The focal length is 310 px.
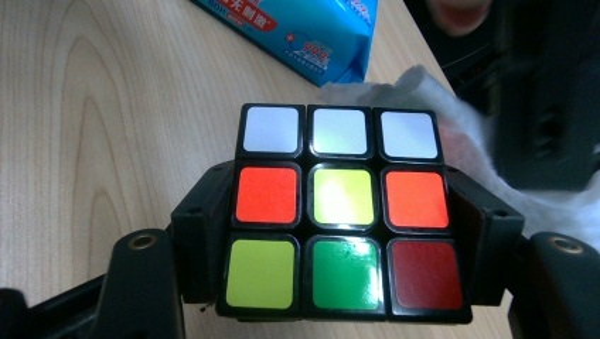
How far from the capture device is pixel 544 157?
82 mm

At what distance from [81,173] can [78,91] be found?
4.4cm

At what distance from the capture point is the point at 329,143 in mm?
75

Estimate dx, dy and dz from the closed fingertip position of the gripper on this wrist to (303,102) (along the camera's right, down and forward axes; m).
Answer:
(-0.006, -0.060, 0.136)

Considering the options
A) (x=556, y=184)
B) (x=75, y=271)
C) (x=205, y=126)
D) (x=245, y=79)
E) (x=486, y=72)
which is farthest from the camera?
(x=486, y=72)

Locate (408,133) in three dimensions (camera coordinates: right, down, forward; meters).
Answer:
(0.027, -0.009, 0.076)

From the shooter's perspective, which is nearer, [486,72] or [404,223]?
[404,223]

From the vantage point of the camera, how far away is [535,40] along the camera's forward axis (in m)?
0.067

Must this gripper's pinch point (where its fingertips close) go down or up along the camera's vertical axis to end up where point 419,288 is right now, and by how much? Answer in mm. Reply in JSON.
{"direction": "down", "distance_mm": 17}

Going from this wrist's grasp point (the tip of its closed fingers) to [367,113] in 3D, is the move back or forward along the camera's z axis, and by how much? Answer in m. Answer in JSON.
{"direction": "back", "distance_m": 0.033}

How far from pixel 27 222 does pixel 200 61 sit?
13.2cm

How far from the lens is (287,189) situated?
6.9 centimetres

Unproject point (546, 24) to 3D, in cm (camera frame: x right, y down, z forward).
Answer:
(5.2, -3.0, 6.4)

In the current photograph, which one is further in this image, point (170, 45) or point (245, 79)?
point (245, 79)

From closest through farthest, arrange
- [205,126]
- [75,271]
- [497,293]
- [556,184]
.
[497,293]
[556,184]
[75,271]
[205,126]

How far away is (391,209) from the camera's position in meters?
0.067

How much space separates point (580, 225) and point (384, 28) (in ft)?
1.289

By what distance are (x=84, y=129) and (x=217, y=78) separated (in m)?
0.088

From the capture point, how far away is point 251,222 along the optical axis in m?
0.067

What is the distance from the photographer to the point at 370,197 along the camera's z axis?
6.9 centimetres

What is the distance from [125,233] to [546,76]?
0.513 ft

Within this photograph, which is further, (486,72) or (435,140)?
(486,72)

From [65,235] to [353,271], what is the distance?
0.398 feet

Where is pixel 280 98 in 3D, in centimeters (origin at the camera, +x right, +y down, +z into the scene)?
(-1.4, -5.4, 23.4)

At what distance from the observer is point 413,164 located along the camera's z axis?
0.072 metres

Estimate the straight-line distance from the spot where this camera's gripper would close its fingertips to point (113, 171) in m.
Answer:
0.101

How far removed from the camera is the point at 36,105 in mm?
136
